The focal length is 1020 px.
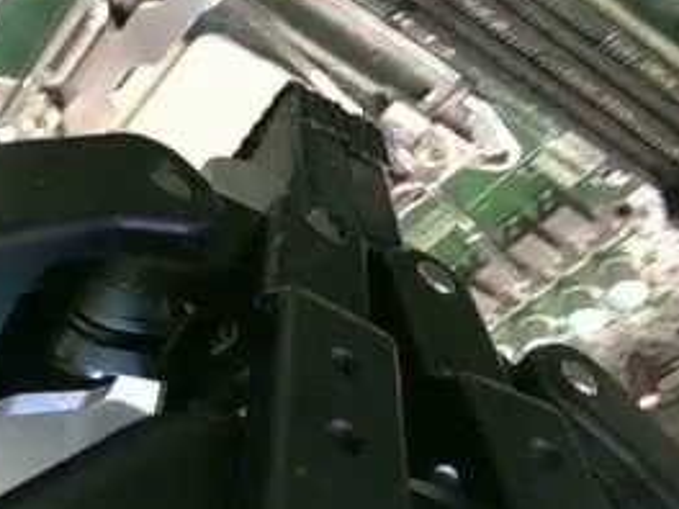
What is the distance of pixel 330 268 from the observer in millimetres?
120

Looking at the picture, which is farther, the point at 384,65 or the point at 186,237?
the point at 384,65

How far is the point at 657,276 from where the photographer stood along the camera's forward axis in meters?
0.241

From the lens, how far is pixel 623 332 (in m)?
0.256

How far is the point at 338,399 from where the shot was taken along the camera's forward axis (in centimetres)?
9.0

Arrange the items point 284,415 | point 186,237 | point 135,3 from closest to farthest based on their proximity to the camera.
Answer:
1. point 284,415
2. point 186,237
3. point 135,3

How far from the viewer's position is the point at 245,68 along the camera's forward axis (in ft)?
0.647

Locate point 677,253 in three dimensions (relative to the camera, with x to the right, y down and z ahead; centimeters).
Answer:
(7.5, -0.1, 23.5)

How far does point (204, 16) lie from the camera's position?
0.192 m

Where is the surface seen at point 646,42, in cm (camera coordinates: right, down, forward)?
(5.5, -3.9, 18.8)

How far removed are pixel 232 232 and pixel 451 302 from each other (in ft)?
0.093

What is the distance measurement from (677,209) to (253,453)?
0.150 metres

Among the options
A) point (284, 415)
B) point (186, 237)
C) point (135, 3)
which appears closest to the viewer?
point (284, 415)

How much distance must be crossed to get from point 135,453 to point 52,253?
25 mm

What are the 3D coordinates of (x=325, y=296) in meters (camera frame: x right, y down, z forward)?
(-0.002, 0.005, 0.112)

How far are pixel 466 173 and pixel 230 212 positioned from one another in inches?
4.22

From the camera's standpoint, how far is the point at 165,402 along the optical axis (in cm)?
11.5

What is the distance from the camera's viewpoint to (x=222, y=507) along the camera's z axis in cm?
8.2

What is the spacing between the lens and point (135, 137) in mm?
117

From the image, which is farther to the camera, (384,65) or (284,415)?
(384,65)

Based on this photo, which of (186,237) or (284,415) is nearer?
(284,415)

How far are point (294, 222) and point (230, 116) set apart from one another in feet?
0.281

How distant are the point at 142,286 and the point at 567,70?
11.8 centimetres
